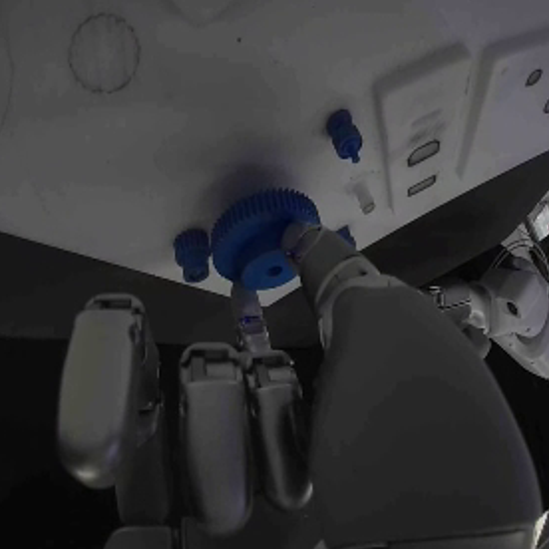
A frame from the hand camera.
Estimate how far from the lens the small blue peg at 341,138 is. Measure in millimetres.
119 millimetres

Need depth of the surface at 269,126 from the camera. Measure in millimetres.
118 millimetres

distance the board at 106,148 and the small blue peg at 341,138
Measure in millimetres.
101 millimetres

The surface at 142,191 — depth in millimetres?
120 millimetres

